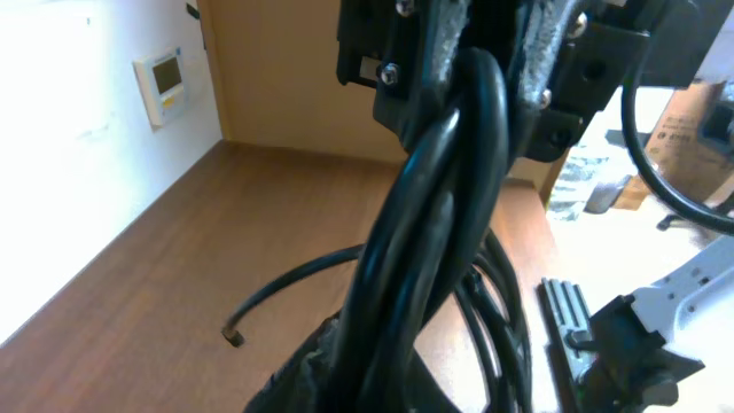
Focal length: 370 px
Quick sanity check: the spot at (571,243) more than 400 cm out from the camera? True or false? False
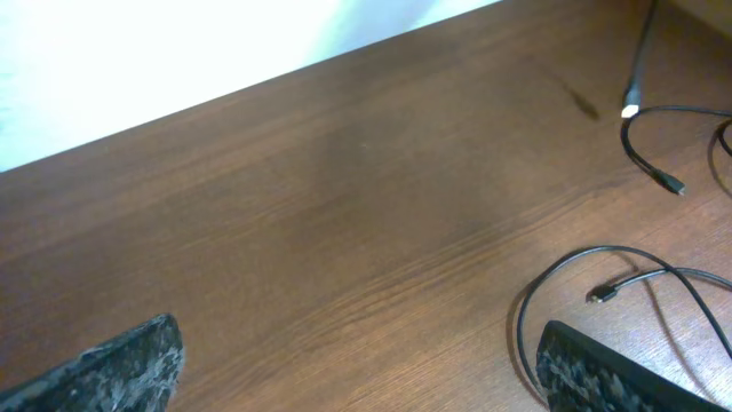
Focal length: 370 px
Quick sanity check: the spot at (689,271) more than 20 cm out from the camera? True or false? True
